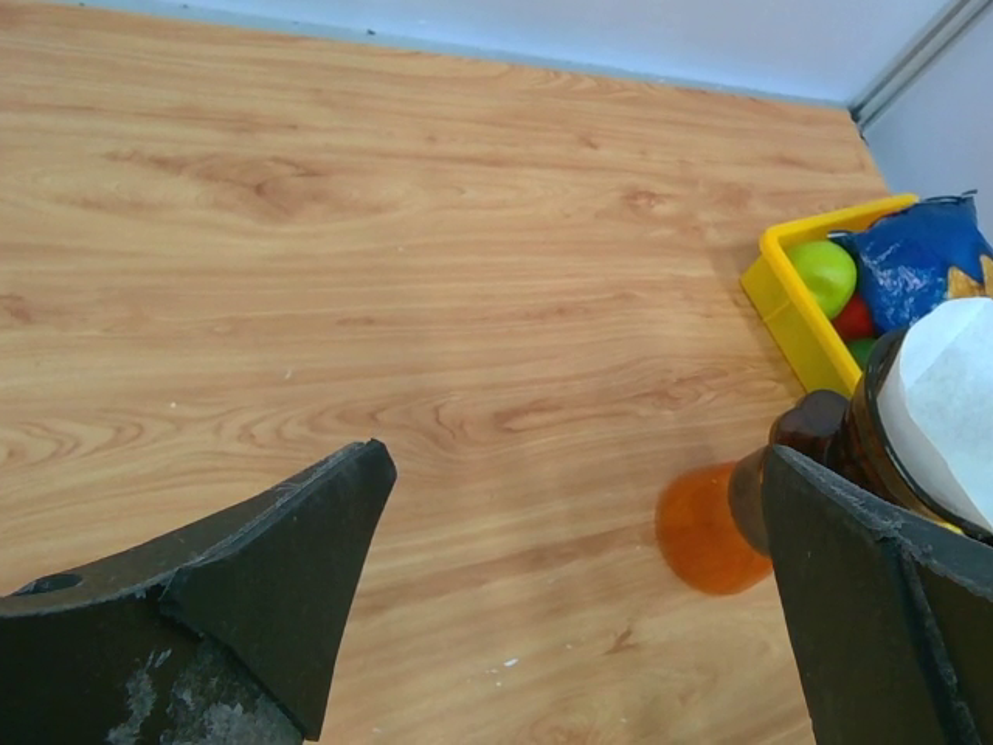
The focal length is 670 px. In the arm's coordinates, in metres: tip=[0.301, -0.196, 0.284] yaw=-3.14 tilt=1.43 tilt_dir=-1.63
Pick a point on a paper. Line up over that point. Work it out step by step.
Paper: pixel (975, 399)
Going straight down, the gripper lands at: (380, 639)
Gap right in the image: about 0.208 m
Gap up in the image: about 0.080 m
Image right, in the arm's axes = (cos(yaw), sin(yaw)) = (cos(-3.14), sin(-3.14)) = (-1.000, -0.002)
Image up, in the arm's axes = (-sin(yaw), cos(yaw)) = (0.002, -1.000)
Move = gap right * image right + gap up * image up = 0.208 * (-1.000, -0.002) + 0.080 * (0.002, -1.000) = (-0.208, -0.080) m
Goal = tip + move = (0.301, -0.196) + (-0.208, -0.080) = (0.093, -0.276) m
Distance to move = sqrt((-0.208)^2 + (-0.080)^2) = 0.223 m
Lined up already (within 0.02 m)? 0.223 >= 0.02, so no
